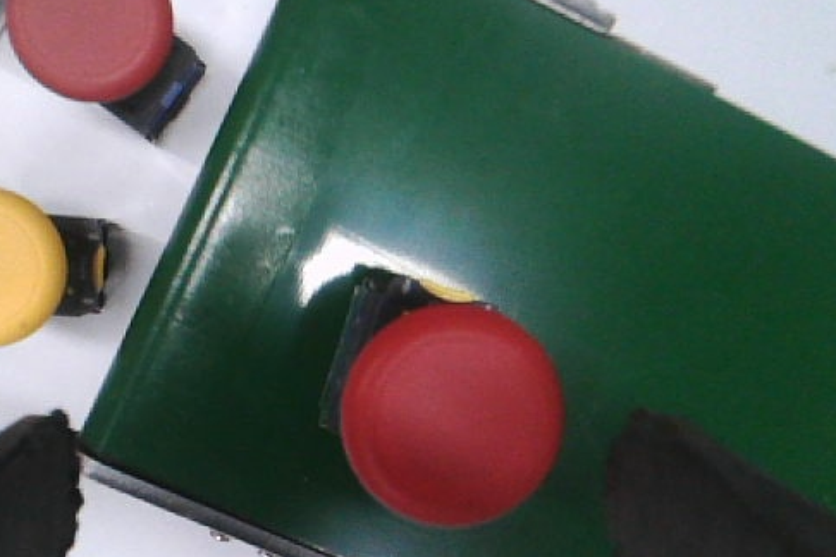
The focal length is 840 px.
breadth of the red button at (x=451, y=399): 1.5 inches.
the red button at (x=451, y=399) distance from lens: 5.8 inches.
